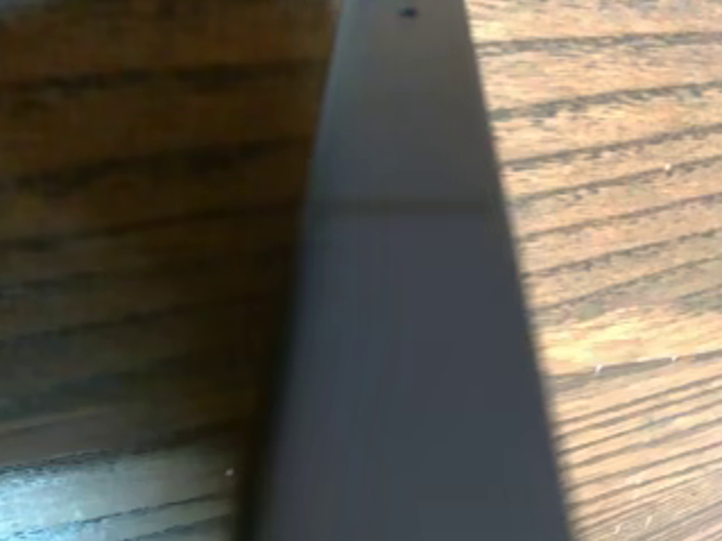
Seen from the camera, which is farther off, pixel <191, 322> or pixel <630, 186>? pixel <630, 186>
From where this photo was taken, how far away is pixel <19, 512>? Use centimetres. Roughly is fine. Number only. 9
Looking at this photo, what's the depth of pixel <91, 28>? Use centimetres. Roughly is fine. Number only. 7
